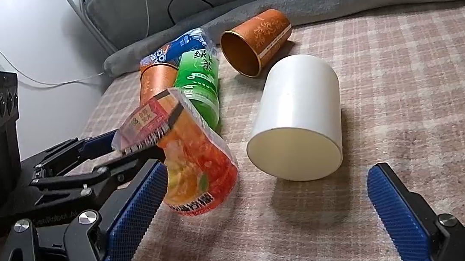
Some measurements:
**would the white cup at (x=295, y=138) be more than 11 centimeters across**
no

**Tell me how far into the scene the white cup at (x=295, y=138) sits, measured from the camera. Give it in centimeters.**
17.9 centimeters

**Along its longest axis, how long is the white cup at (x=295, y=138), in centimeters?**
11.1 centimeters

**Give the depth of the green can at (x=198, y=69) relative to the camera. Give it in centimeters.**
32.8 centimeters

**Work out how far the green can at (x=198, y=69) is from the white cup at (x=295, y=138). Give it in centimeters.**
19.3 centimeters

